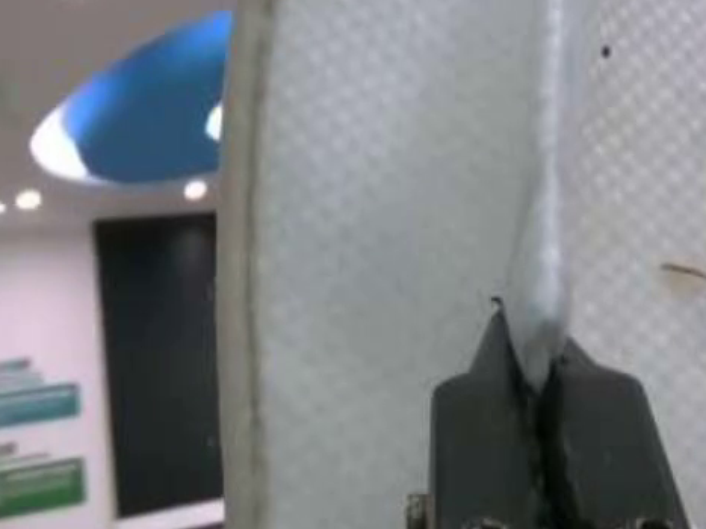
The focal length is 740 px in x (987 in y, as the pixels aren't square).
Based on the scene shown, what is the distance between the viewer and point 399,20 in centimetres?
18.2

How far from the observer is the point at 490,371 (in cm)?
13.1

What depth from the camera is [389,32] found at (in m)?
0.182

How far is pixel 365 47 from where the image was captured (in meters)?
0.181

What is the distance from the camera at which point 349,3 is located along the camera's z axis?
18.3 cm

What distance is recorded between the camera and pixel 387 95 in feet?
0.585

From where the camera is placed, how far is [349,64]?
18.1 centimetres

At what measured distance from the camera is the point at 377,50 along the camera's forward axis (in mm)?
181

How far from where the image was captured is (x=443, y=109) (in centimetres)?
17.4
